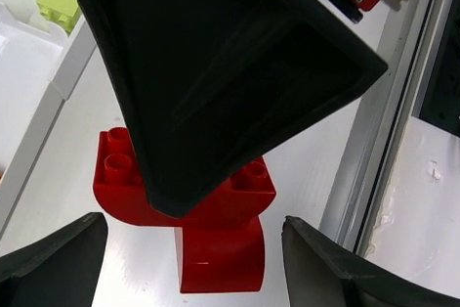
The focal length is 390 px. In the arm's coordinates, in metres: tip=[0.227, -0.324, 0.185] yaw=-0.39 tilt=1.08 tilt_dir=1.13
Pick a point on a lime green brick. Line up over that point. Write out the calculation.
Lime green brick: at (59, 6)
Where the gripper would land: (189, 224)
Offset right in the picture ≈ -0.098 m
Offset up in the picture ≈ 0.179 m
Picture right, in the arm's axes = (cos(yaw), sin(yaw)) = (cos(-0.39), sin(-0.39)) = (0.925, -0.380)
Picture up, in the arm's axes = (-sin(yaw), cos(yaw)) = (0.380, 0.925)
Move = offset right · picture right + offset up · picture up = -0.098 · (0.925, -0.380) + 0.179 · (0.380, 0.925) = (-0.023, 0.203) m
Target = tip + move = (0.227, -0.324) + (-0.023, 0.203) = (0.204, -0.121) m
Length of the move = √((-0.023)² + 0.203²) = 0.204 m
Lined up already (within 0.02 m)? 0.204 ≥ 0.02, so no
